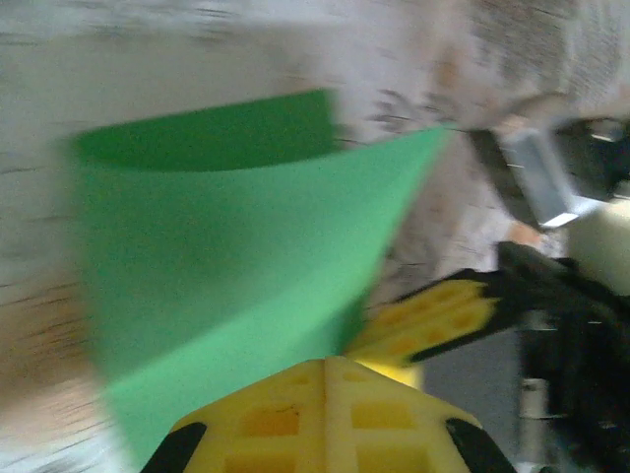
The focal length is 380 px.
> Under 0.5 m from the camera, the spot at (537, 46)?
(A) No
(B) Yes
(B)
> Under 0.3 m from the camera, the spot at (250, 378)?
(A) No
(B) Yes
(B)
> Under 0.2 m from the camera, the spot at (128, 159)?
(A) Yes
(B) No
(A)
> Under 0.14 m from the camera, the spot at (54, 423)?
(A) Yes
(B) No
(A)
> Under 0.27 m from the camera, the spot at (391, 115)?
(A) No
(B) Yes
(B)
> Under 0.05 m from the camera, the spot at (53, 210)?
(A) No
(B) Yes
(A)
